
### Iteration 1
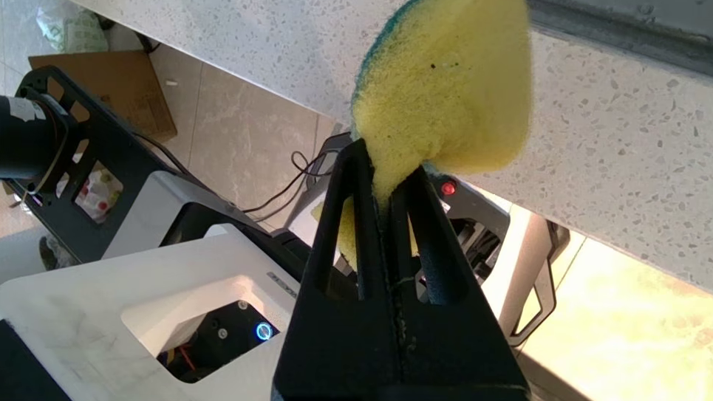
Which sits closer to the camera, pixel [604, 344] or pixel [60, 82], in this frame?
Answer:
pixel [60, 82]
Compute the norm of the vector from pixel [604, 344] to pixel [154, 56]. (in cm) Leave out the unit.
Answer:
157.8
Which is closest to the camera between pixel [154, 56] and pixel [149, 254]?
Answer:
pixel [149, 254]
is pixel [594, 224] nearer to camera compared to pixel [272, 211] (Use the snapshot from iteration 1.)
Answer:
yes

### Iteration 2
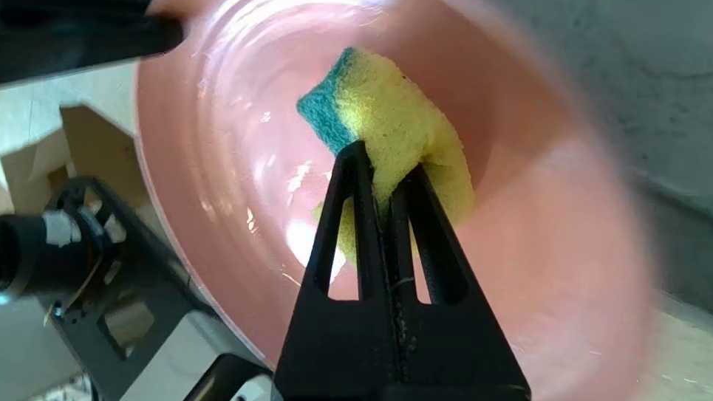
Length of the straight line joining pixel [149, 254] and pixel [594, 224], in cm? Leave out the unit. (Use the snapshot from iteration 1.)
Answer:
28.8
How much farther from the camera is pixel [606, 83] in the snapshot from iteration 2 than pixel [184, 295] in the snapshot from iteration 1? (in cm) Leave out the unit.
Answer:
8.6
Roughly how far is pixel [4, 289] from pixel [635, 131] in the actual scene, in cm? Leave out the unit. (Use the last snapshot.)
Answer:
56.3
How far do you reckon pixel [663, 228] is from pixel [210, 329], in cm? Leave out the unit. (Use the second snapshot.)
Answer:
39.9
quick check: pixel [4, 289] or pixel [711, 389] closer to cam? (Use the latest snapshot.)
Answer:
pixel [711, 389]
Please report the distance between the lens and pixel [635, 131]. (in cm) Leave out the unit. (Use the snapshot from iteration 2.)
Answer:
40.7
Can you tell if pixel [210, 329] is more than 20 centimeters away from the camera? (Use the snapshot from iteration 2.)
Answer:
yes
